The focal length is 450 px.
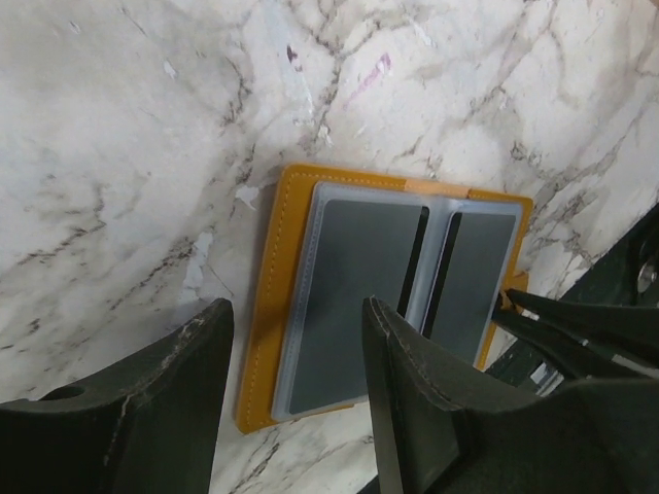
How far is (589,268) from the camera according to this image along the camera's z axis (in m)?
0.31

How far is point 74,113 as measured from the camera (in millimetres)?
111

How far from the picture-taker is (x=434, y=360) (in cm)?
9.1

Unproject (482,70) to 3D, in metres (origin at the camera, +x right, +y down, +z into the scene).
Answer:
(0.066, -0.076, 0.193)

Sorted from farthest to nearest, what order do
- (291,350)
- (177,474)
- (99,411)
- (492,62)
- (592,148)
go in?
1. (592,148)
2. (492,62)
3. (291,350)
4. (177,474)
5. (99,411)

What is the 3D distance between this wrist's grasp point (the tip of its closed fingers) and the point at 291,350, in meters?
0.03

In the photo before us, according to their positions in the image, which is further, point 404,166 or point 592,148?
point 592,148

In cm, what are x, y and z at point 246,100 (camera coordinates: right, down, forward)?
(-2.5, -4.5, 13.6)

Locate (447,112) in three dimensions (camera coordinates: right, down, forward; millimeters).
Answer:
(49, -56, 188)

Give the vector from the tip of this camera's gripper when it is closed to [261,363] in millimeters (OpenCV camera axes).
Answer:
(-16, 23, 16)

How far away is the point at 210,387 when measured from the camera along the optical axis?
11.0cm

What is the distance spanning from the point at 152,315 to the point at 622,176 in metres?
0.31

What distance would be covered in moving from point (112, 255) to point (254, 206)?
0.152ft

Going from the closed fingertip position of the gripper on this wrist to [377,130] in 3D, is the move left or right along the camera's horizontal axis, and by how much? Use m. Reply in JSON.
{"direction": "right", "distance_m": 0.028}

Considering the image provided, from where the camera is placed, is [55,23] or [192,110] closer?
[55,23]

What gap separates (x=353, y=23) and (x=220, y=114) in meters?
0.06

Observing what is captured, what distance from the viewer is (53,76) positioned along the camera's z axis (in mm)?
107

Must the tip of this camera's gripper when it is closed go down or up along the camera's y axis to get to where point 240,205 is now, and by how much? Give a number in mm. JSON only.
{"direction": "up", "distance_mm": 34}

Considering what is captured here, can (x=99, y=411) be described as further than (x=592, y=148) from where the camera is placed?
No

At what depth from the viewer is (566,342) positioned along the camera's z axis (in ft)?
0.65

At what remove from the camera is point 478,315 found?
0.757 feet

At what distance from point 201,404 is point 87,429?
0.175 feet

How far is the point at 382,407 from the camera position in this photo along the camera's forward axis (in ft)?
0.34

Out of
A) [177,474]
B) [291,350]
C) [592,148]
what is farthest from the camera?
[592,148]

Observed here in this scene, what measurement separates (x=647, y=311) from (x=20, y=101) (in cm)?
22.0

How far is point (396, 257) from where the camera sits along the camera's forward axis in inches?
7.30

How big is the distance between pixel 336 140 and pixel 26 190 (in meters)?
0.10
